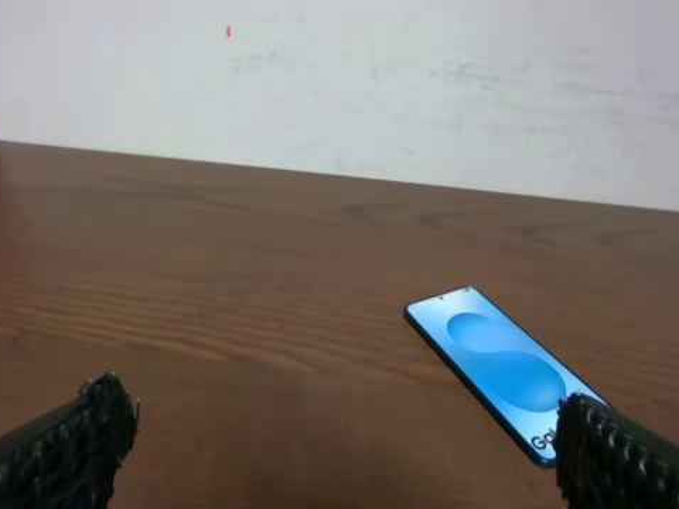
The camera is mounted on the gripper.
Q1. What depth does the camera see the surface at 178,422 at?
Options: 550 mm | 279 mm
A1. 279 mm

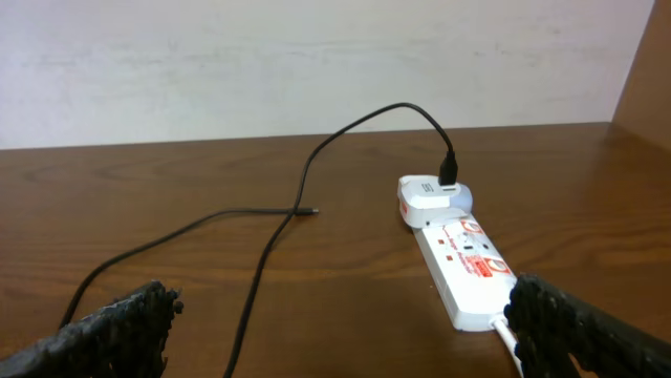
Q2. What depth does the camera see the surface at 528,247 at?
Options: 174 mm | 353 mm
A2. 353 mm

